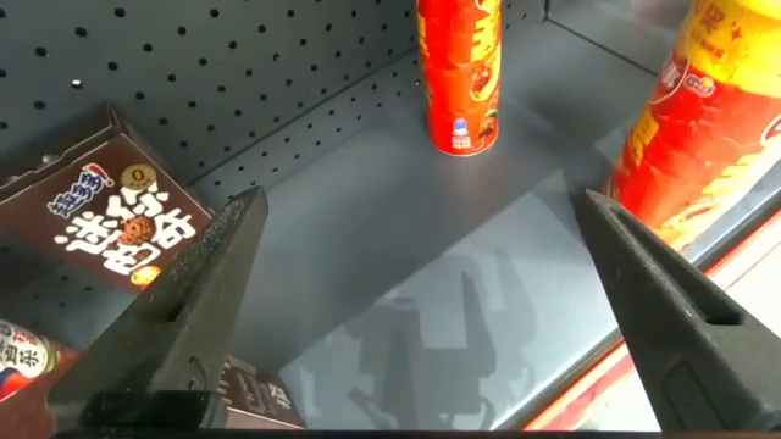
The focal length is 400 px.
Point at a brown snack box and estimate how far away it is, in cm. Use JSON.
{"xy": [95, 205], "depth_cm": 26.3}
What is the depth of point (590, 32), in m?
0.445
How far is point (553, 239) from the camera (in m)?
0.321
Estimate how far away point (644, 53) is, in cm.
41.6
